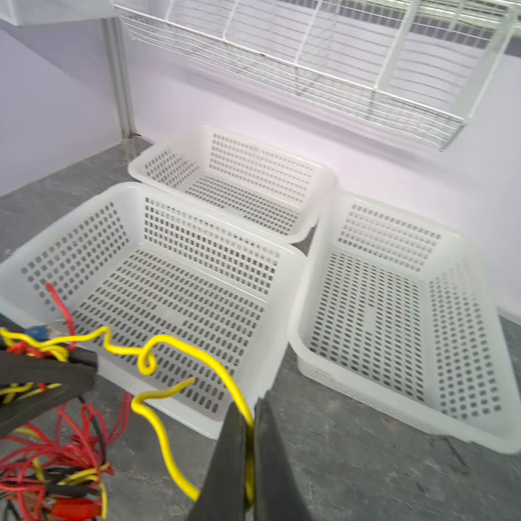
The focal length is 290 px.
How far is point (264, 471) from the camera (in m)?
0.06
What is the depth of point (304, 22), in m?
0.50
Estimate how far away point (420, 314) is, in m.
0.51
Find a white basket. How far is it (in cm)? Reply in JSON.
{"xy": [397, 333], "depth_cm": 47.7}
